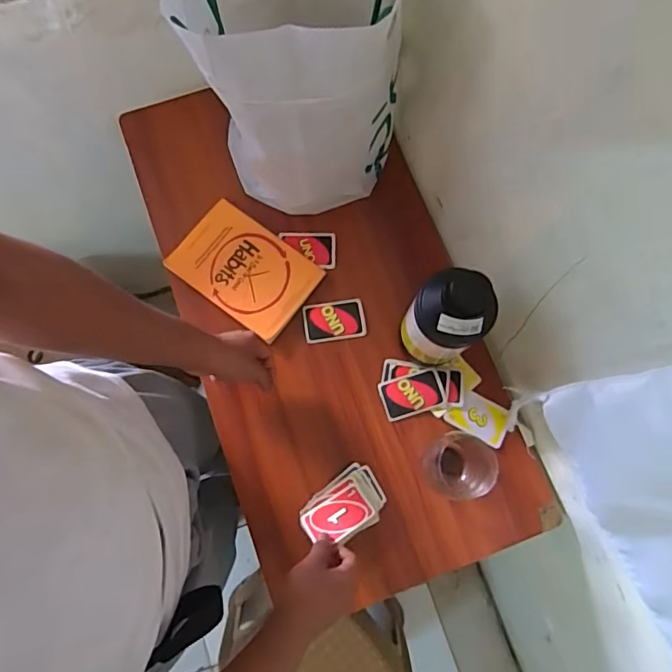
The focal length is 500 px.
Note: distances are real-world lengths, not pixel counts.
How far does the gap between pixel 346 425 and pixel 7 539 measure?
18.63 inches

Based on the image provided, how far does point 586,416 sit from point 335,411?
1.054ft

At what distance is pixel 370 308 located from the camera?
749 mm

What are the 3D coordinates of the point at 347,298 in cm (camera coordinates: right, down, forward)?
(1.7, -5.6, 74.7)

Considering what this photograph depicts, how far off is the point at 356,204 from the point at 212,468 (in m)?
0.77

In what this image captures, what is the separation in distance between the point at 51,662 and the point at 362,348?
532mm

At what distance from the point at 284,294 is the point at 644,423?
1.569 feet

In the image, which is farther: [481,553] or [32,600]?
[481,553]

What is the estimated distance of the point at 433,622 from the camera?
1.29 m

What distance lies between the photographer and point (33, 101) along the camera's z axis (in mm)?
689

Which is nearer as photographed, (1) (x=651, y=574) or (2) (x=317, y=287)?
(1) (x=651, y=574)

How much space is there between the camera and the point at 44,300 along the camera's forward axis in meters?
0.40

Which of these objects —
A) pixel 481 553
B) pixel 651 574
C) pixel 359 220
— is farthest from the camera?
pixel 359 220

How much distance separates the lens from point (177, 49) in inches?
27.48

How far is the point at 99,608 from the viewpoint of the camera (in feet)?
1.00

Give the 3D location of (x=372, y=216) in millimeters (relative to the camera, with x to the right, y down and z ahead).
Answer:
(57, -185, 784)

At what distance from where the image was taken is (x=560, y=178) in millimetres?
456

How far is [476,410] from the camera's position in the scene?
0.71m

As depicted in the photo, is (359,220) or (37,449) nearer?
(37,449)

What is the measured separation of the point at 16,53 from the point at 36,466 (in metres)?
0.58

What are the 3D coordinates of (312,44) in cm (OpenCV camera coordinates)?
(-2.3, -28.1, 48.5)

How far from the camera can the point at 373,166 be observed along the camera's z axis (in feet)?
2.49

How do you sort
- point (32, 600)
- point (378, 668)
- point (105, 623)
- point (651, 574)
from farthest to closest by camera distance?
1. point (378, 668)
2. point (651, 574)
3. point (105, 623)
4. point (32, 600)
